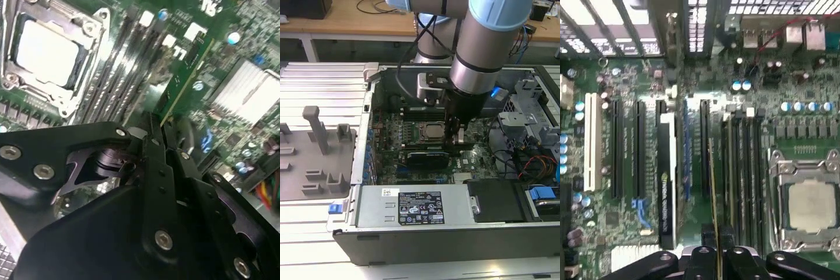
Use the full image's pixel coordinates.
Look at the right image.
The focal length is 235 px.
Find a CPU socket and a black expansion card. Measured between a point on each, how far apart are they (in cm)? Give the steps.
CPU socket: at (811, 204), depth ~ 21.2 cm
Black expansion card: at (667, 177), depth ~ 14.9 cm
Offset across the image ~ 12.6 cm
Depth offset = 21.2 - 14.9 = 6.3 cm
Distance = sqrt(offset across the image**2 + depth offset**2) = sqrt(12.6**2 + 6.3**2) = 14.1 cm
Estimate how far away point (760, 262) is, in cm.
9.9
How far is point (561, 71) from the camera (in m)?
0.22
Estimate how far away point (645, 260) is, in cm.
10.1
